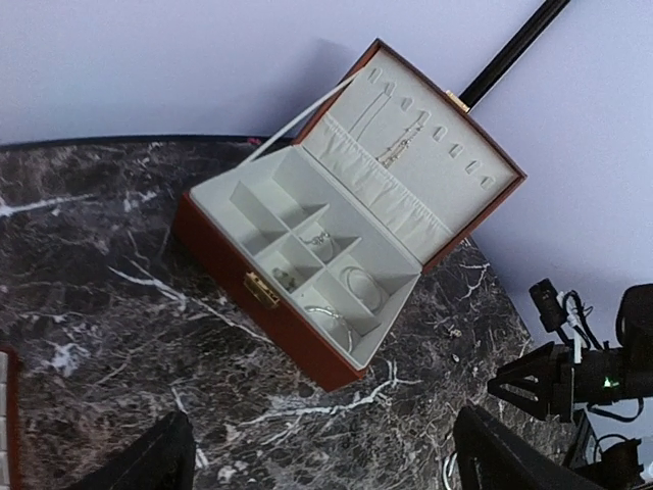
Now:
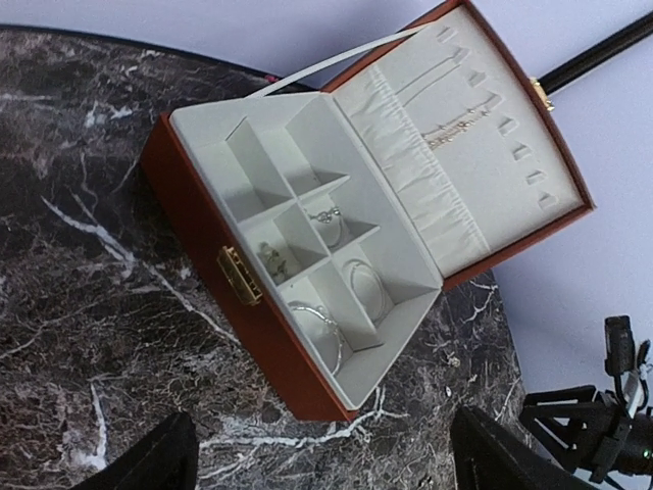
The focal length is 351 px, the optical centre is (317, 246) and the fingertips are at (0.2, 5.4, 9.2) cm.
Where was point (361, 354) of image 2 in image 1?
[367, 336]
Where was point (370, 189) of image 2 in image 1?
[347, 210]
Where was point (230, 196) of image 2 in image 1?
[243, 239]
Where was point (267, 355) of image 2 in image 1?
[294, 347]
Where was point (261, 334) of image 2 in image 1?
[286, 330]
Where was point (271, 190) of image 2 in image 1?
[272, 229]
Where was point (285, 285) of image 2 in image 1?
[296, 294]
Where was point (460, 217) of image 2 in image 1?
[422, 214]
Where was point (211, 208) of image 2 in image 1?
[233, 251]
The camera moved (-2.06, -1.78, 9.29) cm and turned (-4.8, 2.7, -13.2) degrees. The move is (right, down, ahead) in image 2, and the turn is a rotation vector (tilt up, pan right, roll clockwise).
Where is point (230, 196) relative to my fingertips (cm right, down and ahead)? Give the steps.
Same point in image 1: (243, 239)
Lens distortion: small
Corrected for the turn = (243, 239) rotated by (4.8, -2.7, 13.2) degrees = (232, 190)
Shift in y = 190 − 196 = -6 px, too small to triangulate
Depth by eye ≈ 27.1 cm
Right of the camera ≈ -7.0 cm
Down from the camera ≈ -4.0 cm
Offset = (right, down, depth) − fingertips = (-7.0, -4.0, 27.1) − (0.2, 5.4, 9.2) = (-7.2, -9.4, 17.9) cm
Is that point where the fingertips would close? no
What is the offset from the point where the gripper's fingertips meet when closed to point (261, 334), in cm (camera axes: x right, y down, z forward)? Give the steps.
Same point in image 1: (286, 330)
Lens distortion: small
Corrected for the turn = (286, 330) rotated by (4.8, -2.7, 13.2) degrees = (255, 289)
Shift in y = 289 − 334 = -45 px
Pixels from centre = 289 − 246 = 43 px
Depth = (focal length × move down − pixels from centre × move ahead) ÷ shift = (351 × (-1.78) − 43 × 9.29) ÷ (-45) = (-624.78 − 399.47) ÷ (-45) = -1024.25 ÷ (-45) = 22.8 cm
Right of the camera = (x − centre x) × depth ÷ focal length = (261 − 317) × 22.8 ÷ 351 = -3.6 cm
Down from the camera = (y − centre y) × depth ÷ focal length = (334 − 246) × 22.8 ÷ 351 = 5.7 cm
Offset = (right, down, depth) − fingertips = (-3.6, 5.7, 22.8) − (0.2, 5.4, 9.2) = (-3.8, 0.3, 13.6) cm
Is that point where the fingertips would close? no
